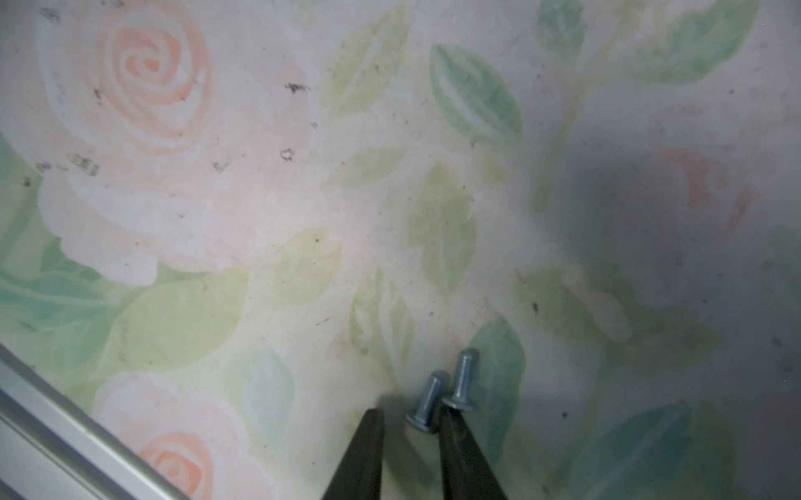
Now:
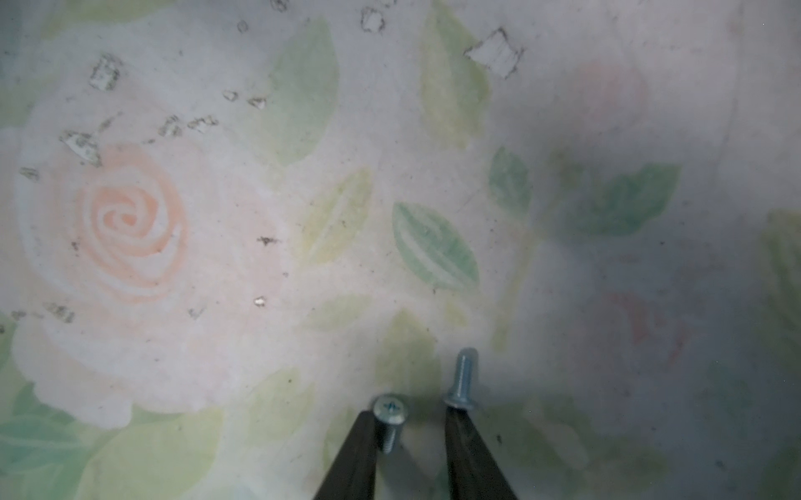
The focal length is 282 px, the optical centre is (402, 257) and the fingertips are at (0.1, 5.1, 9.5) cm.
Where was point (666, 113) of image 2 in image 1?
out of view
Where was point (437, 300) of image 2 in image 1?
[475, 155]
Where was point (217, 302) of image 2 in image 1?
[243, 155]
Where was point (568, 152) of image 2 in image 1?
out of view
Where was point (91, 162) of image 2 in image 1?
[112, 2]
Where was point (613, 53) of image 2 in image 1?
out of view
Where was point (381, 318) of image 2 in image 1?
[415, 174]
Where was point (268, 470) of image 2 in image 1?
[293, 333]
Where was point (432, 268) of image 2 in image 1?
[471, 118]
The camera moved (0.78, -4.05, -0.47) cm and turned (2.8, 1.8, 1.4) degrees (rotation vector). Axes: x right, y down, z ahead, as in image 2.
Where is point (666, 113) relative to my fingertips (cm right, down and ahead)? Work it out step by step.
Same point in image 1: out of view, so can't triangulate
Estimated depth ~ 9.4 cm
Right of the camera ~ 8.8 cm
Down from the camera ~ -4.5 cm
Offset = (right, down, depth) - fingertips = (8.8, -4.5, 9.4) - (0.1, 5.1, 9.5) = (8.7, -9.6, -0.1) cm
Would the fingertips close on that exact spot? no
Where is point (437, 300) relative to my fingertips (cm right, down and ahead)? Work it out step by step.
Same point in image 1: (475, 155)
Lens distortion: small
Corrected for the turn = (475, 155) rotated by (-2.8, -1.8, -1.4) degrees = (462, 169)
Shift in y = 169 - 300 = -131 px
Pixels from centre = 169 - 257 = -88 px
Depth = (focal length * move down - pixels from centre * move ahead) / shift = (282 * (-4.05) - (-88) * (-0.47)) / (-131) = (-1142.1 - 41.36) / (-131) = -1183.46 / (-131) = 9.0 cm
Right of the camera = (x - centre x) * depth / focal length = (437 - 402) * 9.0 / 282 = 1.1 cm
Down from the camera = (y - centre y) * depth / focal length = (300 - 257) * 9.0 / 282 = 1.4 cm
Offset = (right, down, depth) - fingertips = (1.1, 1.4, 9.0) - (0.1, 5.1, 9.5) = (1.0, -3.7, -0.5) cm
Would the fingertips close on that exact spot? no
